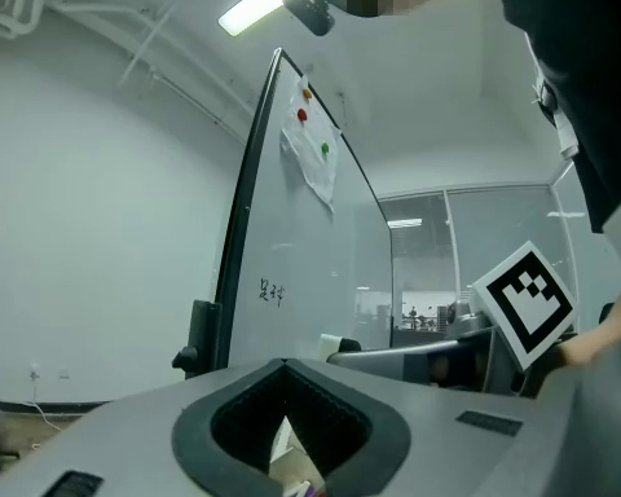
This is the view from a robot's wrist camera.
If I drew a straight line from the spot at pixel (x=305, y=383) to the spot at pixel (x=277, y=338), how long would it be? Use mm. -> 151 millimeters.
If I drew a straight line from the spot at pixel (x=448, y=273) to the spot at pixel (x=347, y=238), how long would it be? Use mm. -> 1658 millimeters.
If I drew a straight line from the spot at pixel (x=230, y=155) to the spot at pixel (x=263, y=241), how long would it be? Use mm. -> 2465 millimeters.
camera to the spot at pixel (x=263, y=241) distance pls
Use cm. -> 22 centimeters.
